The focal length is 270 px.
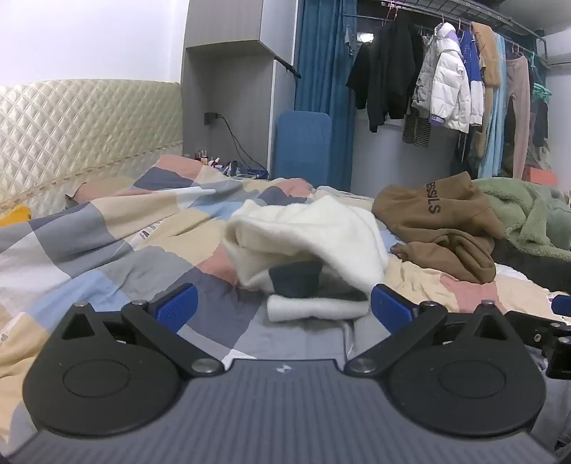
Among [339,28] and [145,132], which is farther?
[339,28]

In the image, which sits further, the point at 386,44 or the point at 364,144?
the point at 364,144

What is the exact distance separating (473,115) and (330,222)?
143.0cm

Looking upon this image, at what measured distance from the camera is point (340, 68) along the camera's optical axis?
6.971ft

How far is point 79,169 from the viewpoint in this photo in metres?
0.76

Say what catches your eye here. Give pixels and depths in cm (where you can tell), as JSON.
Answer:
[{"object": "green fleecy blanket", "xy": [524, 218]}, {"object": "checked quilt", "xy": [107, 242], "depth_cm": 52.0}]

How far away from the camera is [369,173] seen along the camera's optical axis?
2481 mm

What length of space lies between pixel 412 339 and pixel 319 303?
1.134ft

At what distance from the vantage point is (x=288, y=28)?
1598 millimetres

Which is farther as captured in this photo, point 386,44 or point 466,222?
point 386,44

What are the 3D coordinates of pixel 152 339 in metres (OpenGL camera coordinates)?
(-0.039, -0.034, -0.067)

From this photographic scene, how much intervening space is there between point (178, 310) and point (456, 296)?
559 millimetres

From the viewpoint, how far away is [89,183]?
2.587 feet

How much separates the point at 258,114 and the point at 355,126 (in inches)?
43.88

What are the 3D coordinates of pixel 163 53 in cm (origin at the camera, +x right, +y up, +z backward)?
(-71.1, 99.7, -120.6)

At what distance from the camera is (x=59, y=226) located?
0.40 meters

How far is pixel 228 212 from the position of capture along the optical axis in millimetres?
817

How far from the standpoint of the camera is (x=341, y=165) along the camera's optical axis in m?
2.46
